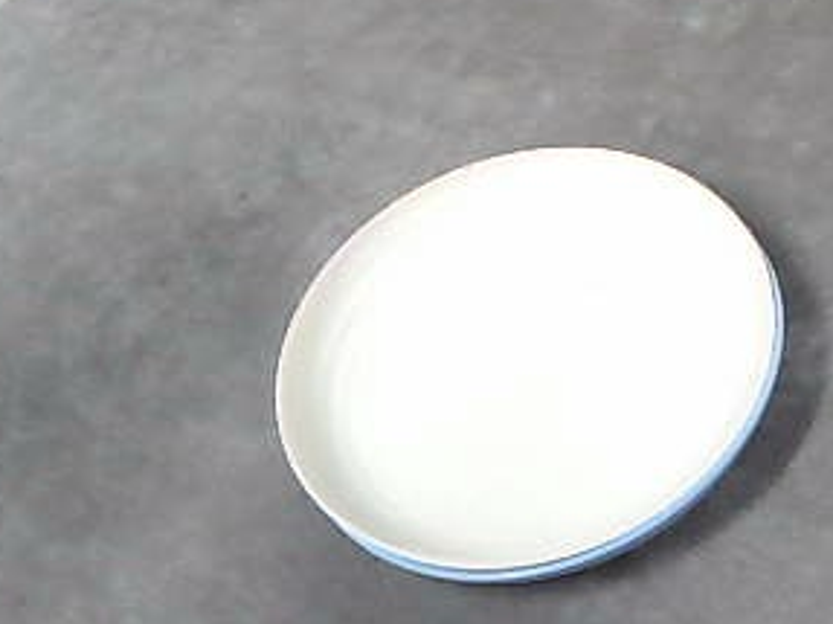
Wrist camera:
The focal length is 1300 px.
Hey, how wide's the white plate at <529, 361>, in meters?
0.197 meters

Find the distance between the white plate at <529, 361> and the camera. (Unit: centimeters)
53.5 centimeters

